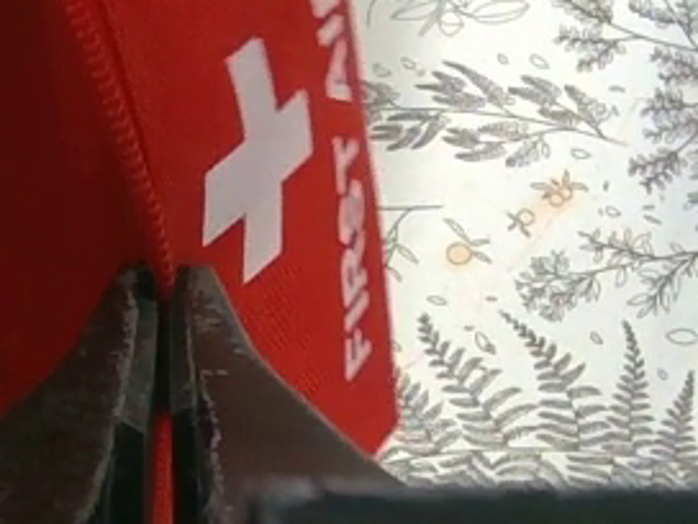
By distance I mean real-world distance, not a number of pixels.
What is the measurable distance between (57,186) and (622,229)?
31.9 cm

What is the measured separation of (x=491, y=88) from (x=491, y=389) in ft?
0.36

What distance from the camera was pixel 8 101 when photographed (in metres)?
0.13

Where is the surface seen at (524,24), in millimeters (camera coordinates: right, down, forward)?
(64, -89, 423)

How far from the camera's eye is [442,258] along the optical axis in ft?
1.40

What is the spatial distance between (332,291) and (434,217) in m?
0.23

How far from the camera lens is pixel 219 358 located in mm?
110

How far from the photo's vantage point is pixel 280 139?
0.566ft

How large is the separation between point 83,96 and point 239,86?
3.1cm

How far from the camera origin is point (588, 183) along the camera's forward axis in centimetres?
42.5

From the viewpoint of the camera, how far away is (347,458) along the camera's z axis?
87mm

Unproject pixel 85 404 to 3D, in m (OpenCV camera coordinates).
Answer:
(-0.023, 0.012, 0.096)

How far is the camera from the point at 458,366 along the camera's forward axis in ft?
1.40

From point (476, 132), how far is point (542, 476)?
0.13 m

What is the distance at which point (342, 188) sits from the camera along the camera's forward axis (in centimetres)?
19.6

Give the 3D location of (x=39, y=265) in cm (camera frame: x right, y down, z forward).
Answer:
(-3.8, 0.1, 13.4)

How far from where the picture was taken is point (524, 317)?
1.398 ft
